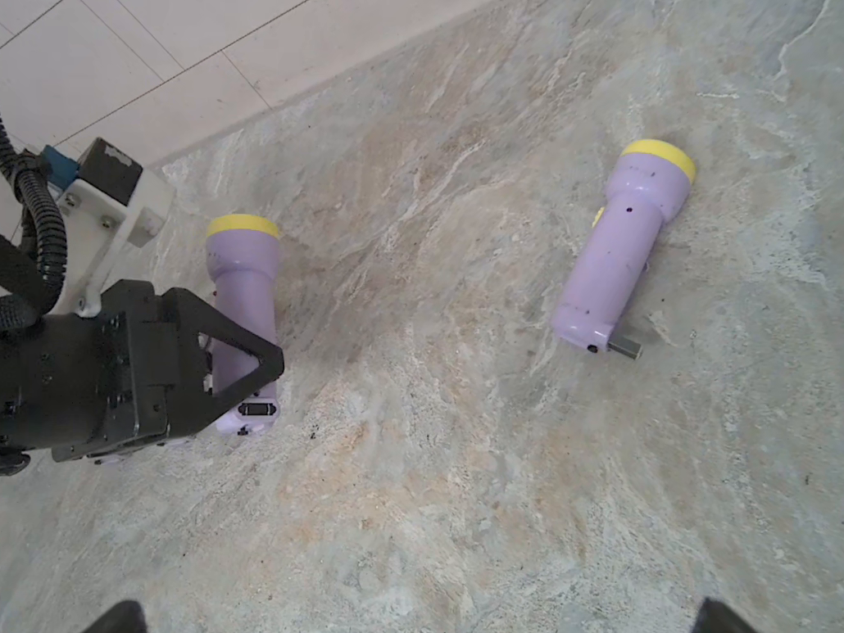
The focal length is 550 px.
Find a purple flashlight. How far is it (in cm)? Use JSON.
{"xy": [656, 174], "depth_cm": 33.0}
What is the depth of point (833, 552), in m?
0.252
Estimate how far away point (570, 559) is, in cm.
30.6
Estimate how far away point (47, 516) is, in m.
0.559
